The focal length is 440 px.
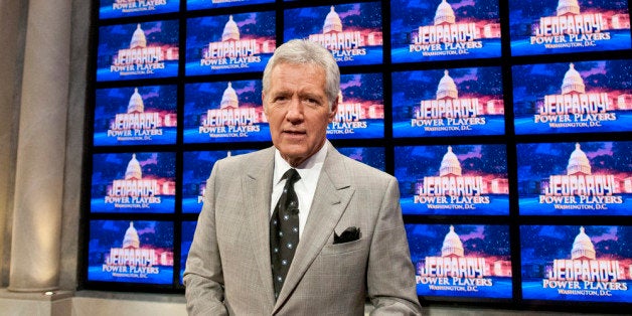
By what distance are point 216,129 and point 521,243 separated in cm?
282

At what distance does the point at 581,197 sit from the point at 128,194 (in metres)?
4.00

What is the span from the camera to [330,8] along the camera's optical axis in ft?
13.2

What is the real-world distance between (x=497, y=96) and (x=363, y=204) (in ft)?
8.47

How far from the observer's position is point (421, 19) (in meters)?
3.84

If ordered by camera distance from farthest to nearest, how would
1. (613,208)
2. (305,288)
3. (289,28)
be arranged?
1. (289,28)
2. (613,208)
3. (305,288)

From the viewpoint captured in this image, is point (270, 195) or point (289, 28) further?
point (289, 28)

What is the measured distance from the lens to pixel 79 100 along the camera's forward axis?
4562mm

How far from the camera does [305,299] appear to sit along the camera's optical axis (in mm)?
1433

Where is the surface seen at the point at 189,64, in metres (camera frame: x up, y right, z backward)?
(0.91, -1.24, -4.27)

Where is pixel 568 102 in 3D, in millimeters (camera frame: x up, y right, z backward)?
(448, 2022, -3506)

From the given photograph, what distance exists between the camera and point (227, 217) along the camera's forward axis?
1.60 metres

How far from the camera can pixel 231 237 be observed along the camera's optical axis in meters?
1.57

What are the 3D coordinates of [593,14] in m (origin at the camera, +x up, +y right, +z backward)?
(1.16, 2.25, -3.54)

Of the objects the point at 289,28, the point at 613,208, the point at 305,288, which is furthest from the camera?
the point at 289,28

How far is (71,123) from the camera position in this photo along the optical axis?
4.54m

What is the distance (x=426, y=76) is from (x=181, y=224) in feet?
8.57

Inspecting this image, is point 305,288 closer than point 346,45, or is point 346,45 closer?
point 305,288

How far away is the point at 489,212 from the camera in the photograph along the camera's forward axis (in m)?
3.57

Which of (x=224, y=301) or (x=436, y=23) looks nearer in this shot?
(x=224, y=301)

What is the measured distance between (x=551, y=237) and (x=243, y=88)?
293cm

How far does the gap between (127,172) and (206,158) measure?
0.86 metres

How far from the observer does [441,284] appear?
11.8 feet
